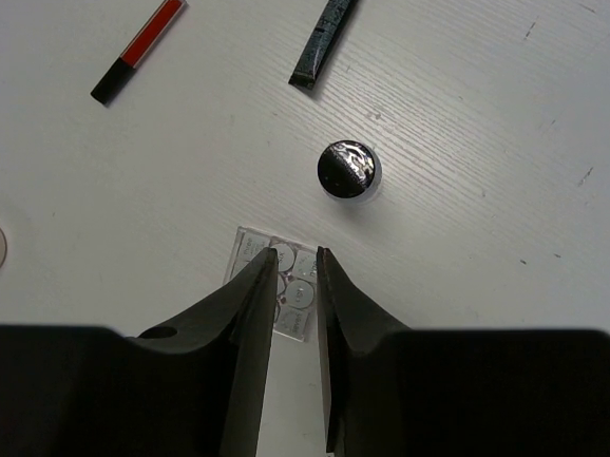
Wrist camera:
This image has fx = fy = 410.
- In this image, how far are the gripper's fingertips from the black tube at pixel 340,5? A rough figure will do.
- 209 mm.
